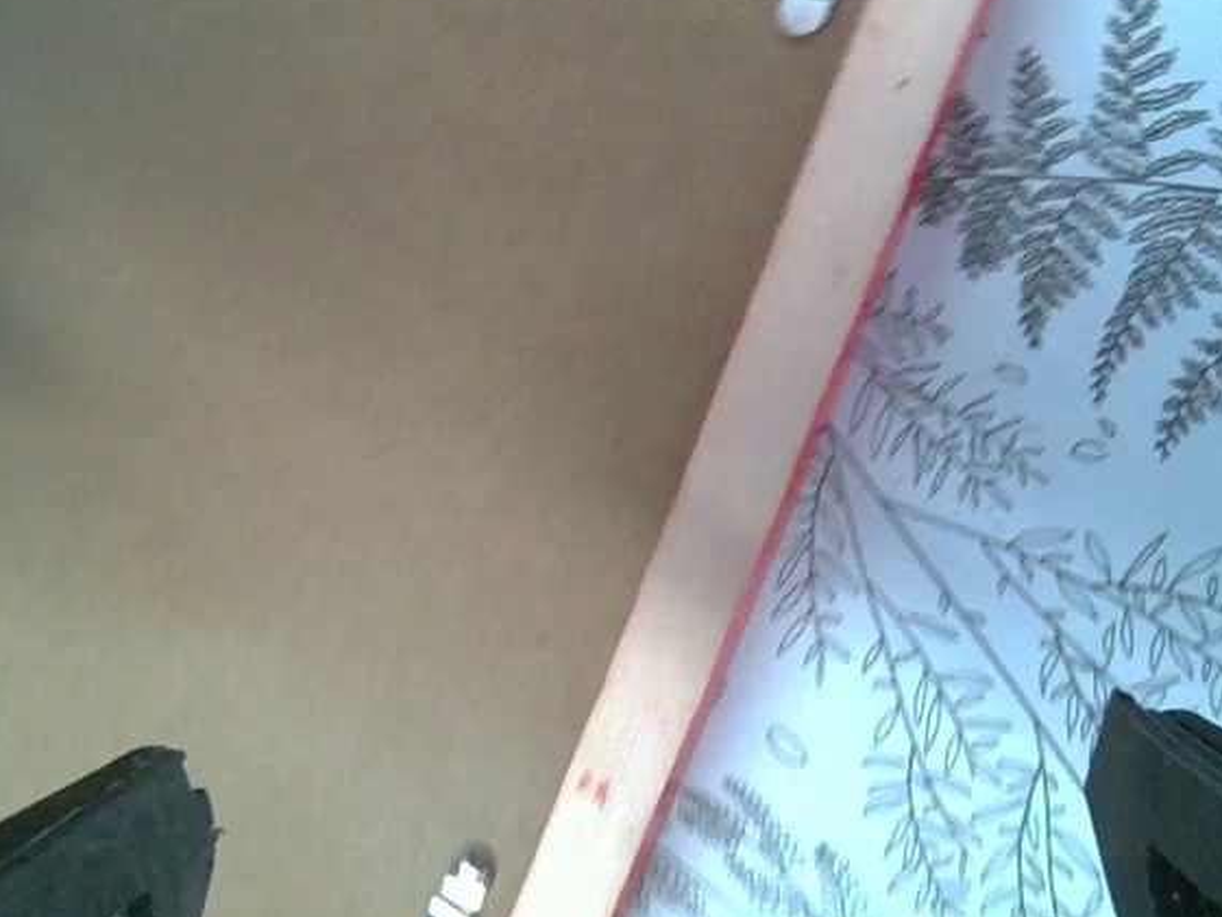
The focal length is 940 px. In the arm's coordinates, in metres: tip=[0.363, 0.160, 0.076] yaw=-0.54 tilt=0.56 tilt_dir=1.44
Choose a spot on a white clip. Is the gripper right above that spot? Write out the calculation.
White clip: pixel (811, 7)
Where the gripper would land: (747, 685)
Gap right in the image ≈ 0.015 m
Gap up in the image ≈ 0.109 m
Image right, in the arm's axes = (cos(yaw), sin(yaw)) = (cos(-0.54), sin(-0.54)) = (0.858, -0.514)
Image up, in the arm's axes = (-sin(yaw), cos(yaw)) = (0.514, 0.858)
Move = gap right × image right + gap up × image up = 0.015 × (0.858, -0.514) + 0.109 × (0.514, 0.858) = (0.069, 0.086) m
Target = tip + move = (0.363, 0.160) + (0.069, 0.086) = (0.432, 0.246) m
Distance to move = √(0.069² + 0.086²) = 0.110 m
Lined up (within 0.02 m)? 0.110 ≥ 0.02, so no
